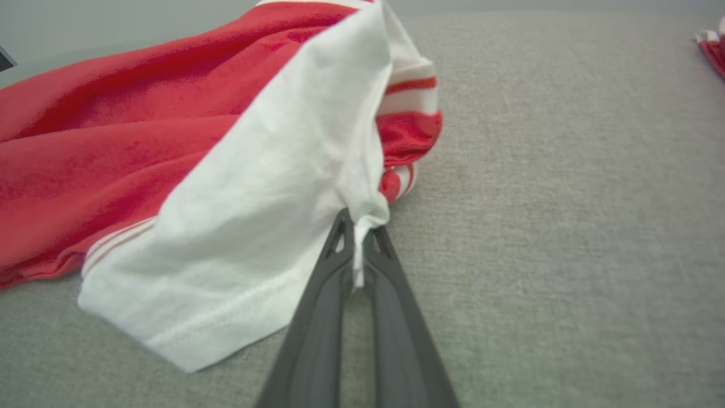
Roughly how far is the white sleeve at 255,226 from the surface at 598,111 in the actual scene?
[A] 12.4 cm [B] 8.3 cm [C] 18.6 cm
C

I'd like the distance from the camera to the white sleeve at 255,226.
[A] 4.6 cm [B] 34.8 cm [C] 17.7 cm [D] 9.0 cm
D

which one is more distant the surface at 598,111 or the surface at 574,207
[A] the surface at 574,207 [B] the surface at 598,111
B

From the camera's point of view, which is nearer: the surface at 251,237 or the surface at 52,196?
[A] the surface at 251,237 [B] the surface at 52,196
A

Which has the larger distance to the camera, the surface at 540,151 or the surface at 489,38?
[A] the surface at 540,151 [B] the surface at 489,38
B

Say the depth of the surface at 558,389.
[A] 7.9 cm [B] 31.8 cm [C] 3.9 cm [D] 15.9 cm
A

Any idea how far the surface at 489,38 is from the surface at 540,151?
[A] 52.4 cm [B] 14.1 cm [C] 100.7 cm [D] 27.2 cm
B

